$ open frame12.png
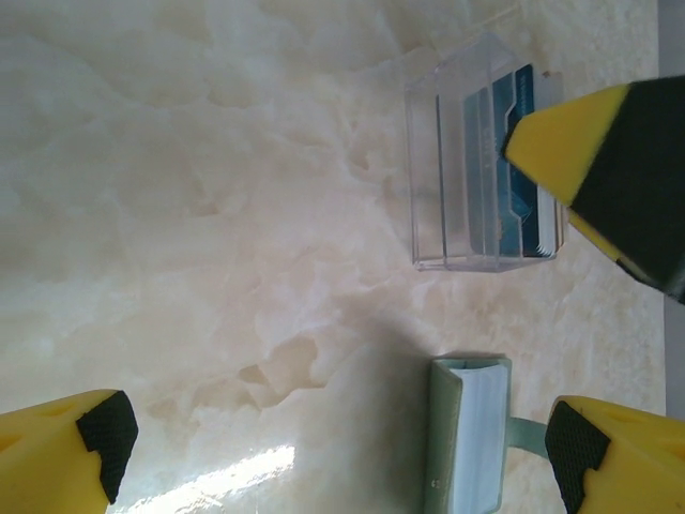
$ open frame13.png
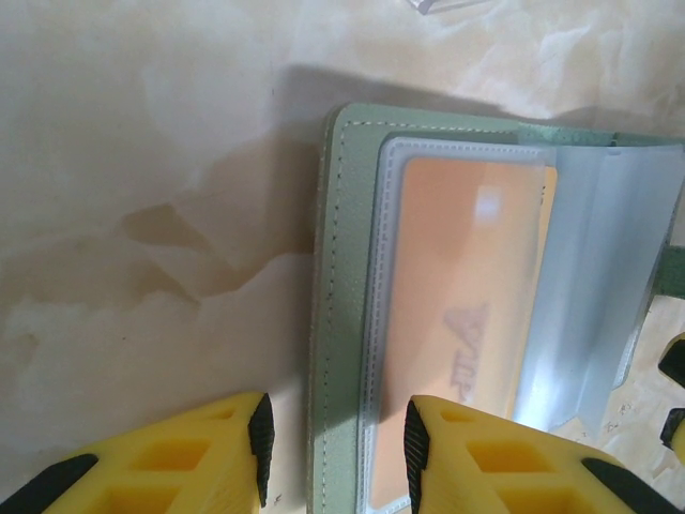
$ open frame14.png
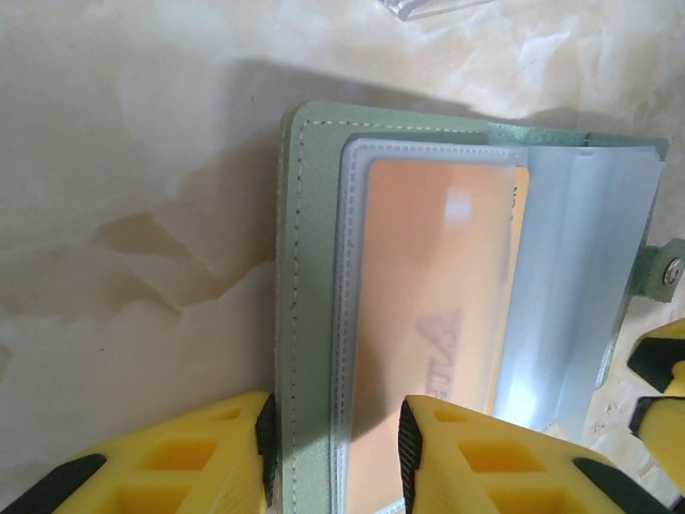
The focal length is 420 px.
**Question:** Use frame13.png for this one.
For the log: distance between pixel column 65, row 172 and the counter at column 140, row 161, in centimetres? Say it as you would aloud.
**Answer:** one centimetre

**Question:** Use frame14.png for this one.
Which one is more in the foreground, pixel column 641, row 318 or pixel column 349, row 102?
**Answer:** pixel column 349, row 102

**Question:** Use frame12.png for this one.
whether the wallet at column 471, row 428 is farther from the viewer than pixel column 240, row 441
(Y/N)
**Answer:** Y

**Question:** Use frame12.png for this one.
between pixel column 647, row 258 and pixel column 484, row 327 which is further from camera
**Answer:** pixel column 484, row 327

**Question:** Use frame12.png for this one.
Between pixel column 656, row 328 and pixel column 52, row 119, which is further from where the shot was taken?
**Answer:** pixel column 656, row 328

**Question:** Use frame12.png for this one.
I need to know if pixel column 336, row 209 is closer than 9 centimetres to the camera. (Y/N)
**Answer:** N

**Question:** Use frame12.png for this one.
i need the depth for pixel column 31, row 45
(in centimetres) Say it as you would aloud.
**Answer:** thirteen centimetres

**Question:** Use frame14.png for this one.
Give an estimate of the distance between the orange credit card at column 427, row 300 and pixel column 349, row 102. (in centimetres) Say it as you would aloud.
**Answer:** five centimetres

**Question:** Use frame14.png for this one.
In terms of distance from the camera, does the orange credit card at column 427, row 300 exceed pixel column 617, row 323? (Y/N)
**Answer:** N

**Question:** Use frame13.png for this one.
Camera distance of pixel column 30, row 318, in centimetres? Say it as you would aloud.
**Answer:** seven centimetres

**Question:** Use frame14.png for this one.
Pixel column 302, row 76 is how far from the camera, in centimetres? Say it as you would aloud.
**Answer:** eight centimetres

